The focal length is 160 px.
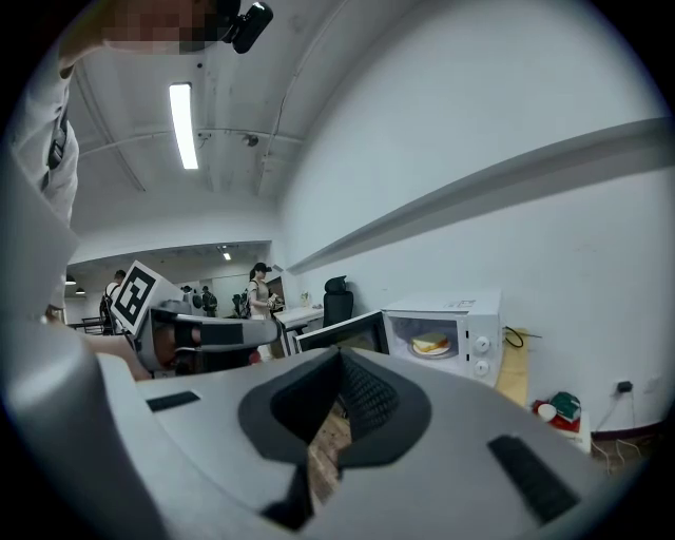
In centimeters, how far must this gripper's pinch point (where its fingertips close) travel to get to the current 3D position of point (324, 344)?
49.8

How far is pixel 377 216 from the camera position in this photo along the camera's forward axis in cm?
105.3

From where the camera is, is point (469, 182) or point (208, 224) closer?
point (469, 182)

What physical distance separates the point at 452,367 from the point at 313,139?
2497mm

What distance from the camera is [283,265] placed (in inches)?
122.55

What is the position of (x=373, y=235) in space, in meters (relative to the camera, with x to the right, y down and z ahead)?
(0.295, -0.277, 1.311)

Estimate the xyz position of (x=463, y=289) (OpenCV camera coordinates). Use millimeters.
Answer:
(694, 118, 752)

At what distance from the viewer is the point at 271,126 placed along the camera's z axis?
1.564 meters

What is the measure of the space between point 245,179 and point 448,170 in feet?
11.366

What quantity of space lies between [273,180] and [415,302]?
326.7 cm

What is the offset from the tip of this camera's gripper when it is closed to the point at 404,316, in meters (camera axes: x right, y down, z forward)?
(0.259, 0.134, 0.467)

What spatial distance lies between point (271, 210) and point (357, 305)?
2.822m

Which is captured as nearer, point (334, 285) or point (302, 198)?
point (334, 285)

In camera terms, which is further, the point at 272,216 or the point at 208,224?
the point at 272,216

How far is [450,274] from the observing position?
2.668 ft

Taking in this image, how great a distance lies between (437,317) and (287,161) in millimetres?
2926

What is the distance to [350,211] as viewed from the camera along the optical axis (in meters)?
1.285

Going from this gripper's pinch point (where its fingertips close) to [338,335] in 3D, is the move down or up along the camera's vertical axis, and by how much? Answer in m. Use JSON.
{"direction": "down", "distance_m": 0.200}

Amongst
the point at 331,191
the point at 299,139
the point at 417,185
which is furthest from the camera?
the point at 299,139

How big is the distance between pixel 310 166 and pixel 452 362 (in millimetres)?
2289

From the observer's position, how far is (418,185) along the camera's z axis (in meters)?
0.772

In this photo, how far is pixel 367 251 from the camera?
139.1cm

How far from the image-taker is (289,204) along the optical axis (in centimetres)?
256.1

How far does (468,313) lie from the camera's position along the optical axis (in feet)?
1.174

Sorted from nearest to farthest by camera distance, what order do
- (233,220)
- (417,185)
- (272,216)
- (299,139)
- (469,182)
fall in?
(469,182) → (417,185) → (299,139) → (233,220) → (272,216)

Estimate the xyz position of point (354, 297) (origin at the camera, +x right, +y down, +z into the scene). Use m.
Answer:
(0.162, 0.300, 1.593)

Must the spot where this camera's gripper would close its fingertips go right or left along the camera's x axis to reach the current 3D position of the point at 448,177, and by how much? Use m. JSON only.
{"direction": "right", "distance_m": 0.543}
